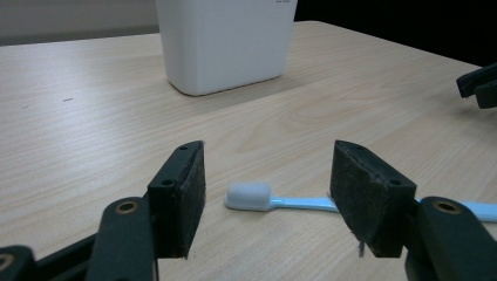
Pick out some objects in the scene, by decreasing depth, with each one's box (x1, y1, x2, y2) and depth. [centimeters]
1. white plastic container: [156, 0, 297, 96], 23.9 cm
2. blue toothbrush: [225, 181, 497, 222], 15.1 cm

